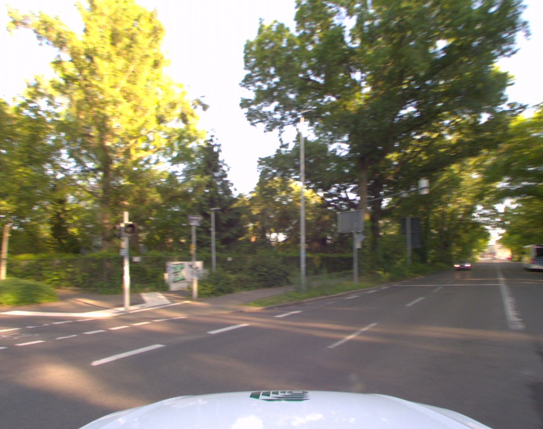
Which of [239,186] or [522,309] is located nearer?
[522,309]

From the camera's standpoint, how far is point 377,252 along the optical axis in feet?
90.0

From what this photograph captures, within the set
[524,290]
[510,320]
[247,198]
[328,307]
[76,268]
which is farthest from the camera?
[247,198]

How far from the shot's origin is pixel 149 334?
8.00 m

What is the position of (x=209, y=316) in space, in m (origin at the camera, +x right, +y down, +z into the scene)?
(-1.93, 3.17, 10.87)

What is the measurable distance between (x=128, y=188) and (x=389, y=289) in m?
15.8

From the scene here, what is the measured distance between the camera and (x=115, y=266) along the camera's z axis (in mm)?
18798

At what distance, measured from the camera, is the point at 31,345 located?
23.1ft

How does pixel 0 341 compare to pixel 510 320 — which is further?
pixel 510 320

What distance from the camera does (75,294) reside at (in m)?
17.7

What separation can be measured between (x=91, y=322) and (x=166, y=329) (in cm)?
315

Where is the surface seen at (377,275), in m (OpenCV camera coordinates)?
(7.23, 4.13, 23.93)

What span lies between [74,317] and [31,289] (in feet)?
15.1

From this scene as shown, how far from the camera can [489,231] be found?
7141 cm

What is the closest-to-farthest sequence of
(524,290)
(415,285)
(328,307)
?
(328,307) → (524,290) → (415,285)

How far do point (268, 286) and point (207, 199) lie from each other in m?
9.62

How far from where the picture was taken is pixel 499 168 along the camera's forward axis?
33.6 m

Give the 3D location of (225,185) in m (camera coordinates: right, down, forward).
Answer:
(-3.47, -2.11, 27.50)

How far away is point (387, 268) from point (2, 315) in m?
22.5

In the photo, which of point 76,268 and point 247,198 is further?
point 247,198

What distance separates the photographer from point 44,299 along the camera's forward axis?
1458 cm

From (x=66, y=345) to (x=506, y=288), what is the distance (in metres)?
18.4

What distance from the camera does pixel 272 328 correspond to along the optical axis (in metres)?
8.43
